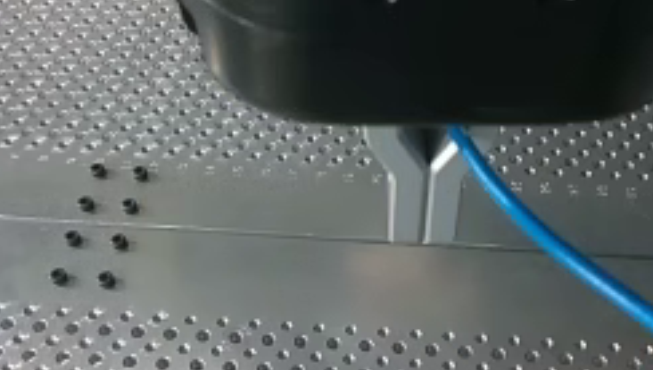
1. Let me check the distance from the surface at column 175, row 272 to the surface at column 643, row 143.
roughly 350 mm
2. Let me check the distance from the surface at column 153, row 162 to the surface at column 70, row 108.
roughly 89 mm
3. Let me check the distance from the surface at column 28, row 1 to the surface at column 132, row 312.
roughly 339 mm
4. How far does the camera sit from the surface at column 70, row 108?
roughly 628 mm
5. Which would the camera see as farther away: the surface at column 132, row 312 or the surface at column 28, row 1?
the surface at column 28, row 1
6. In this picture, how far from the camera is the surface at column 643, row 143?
roughly 596 mm
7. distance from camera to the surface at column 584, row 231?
roughly 544 mm
